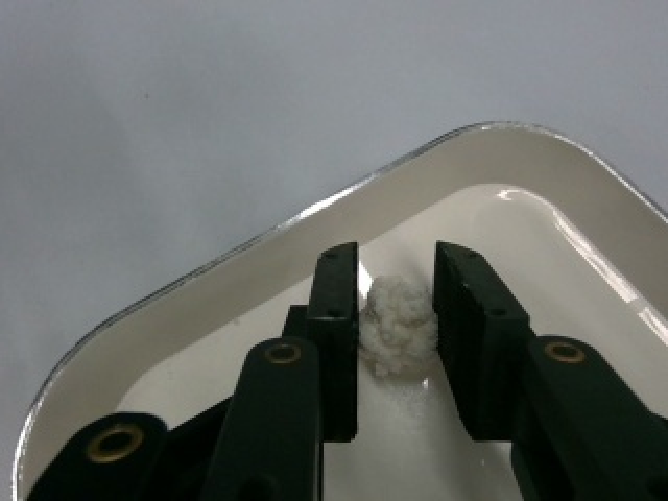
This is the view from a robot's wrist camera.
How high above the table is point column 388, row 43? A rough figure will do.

roughly 0.00 metres

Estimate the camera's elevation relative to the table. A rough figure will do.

roughly 0.11 metres

